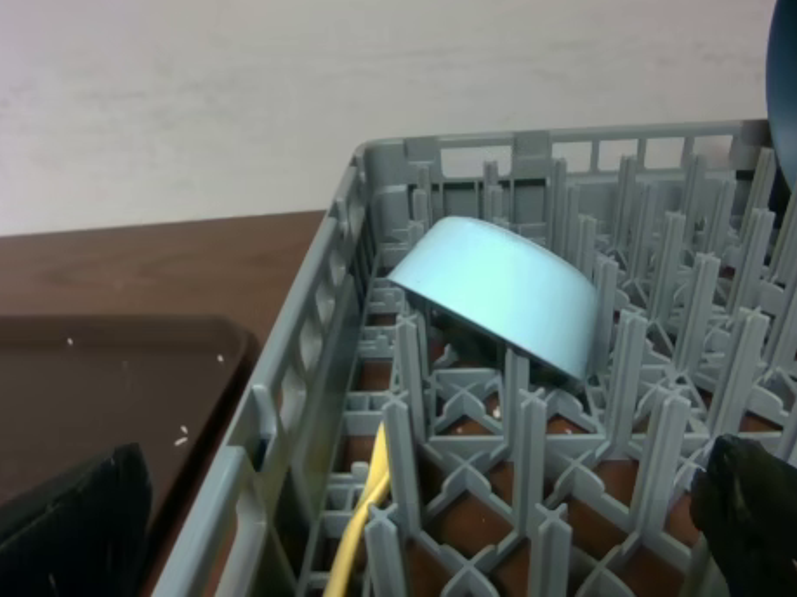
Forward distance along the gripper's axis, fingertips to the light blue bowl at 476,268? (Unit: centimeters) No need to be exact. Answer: 17 centimeters
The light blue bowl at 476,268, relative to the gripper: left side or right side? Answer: Right
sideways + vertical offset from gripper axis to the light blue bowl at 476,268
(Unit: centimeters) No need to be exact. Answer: Right by 3 centimeters / down by 3 centimeters
